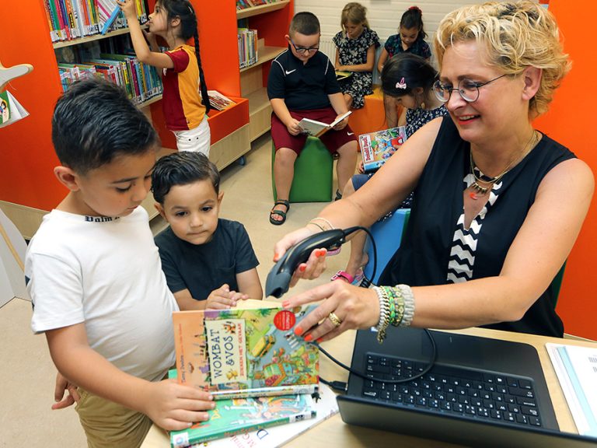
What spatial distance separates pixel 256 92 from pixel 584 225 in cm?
361

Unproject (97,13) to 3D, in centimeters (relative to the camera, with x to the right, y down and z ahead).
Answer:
(-115, -120, 267)

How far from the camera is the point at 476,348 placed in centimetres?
98

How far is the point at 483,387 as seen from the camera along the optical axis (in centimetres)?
88

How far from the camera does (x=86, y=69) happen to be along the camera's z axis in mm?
2625

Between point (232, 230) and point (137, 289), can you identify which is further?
point (232, 230)

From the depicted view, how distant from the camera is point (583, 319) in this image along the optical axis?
2033 mm

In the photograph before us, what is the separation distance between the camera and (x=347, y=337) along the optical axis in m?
1.04

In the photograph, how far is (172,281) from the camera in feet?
4.59

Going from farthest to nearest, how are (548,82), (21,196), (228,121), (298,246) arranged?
(228,121) → (21,196) → (548,82) → (298,246)

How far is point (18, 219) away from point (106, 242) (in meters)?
2.14

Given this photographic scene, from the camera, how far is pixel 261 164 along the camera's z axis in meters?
4.11

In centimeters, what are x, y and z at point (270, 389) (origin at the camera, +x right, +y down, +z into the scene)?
(-5, 31, 87)

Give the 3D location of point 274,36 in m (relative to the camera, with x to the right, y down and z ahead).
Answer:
(-0.25, -1.96, 4.89)

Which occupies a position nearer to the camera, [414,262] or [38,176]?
[414,262]

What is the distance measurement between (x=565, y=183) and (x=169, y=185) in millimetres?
1074

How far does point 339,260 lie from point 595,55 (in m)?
1.67

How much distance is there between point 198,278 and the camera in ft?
4.77

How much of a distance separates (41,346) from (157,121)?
6.46 feet

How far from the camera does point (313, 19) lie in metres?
3.20

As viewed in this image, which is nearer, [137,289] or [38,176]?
[137,289]

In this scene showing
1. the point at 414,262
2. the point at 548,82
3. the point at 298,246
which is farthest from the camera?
the point at 414,262

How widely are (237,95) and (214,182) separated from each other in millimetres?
2591
